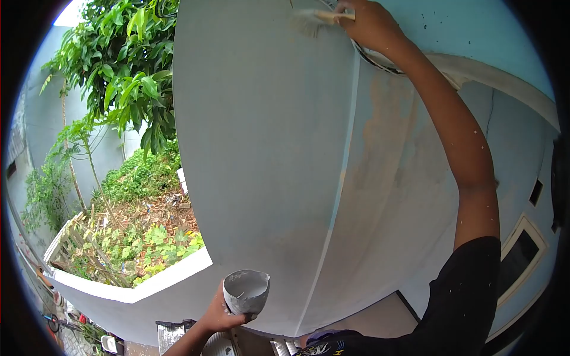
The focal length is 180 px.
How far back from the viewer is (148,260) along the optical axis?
0.911m

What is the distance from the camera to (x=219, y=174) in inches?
15.91

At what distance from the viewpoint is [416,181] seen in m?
0.685

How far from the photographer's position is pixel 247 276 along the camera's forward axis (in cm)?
34.5

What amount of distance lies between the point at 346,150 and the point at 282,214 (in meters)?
0.257

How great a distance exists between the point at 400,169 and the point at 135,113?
1545mm

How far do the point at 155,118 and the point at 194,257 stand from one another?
1028mm

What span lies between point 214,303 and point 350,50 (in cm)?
65.0

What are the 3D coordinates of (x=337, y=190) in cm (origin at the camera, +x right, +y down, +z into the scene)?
(15.4, 2.9, 53.9)

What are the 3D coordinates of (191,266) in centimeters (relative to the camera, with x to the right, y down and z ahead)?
(-37.1, 33.7, 58.9)

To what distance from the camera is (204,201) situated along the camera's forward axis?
42.4cm

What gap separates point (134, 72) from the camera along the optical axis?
1165 mm

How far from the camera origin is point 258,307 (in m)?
0.297

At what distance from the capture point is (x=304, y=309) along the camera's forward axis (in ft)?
3.379

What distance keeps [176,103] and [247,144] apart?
7.14 inches

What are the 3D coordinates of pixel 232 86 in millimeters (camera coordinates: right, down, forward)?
(-107, -183, 313)

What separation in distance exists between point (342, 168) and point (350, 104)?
0.602ft

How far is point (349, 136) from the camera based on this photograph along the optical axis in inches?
17.77
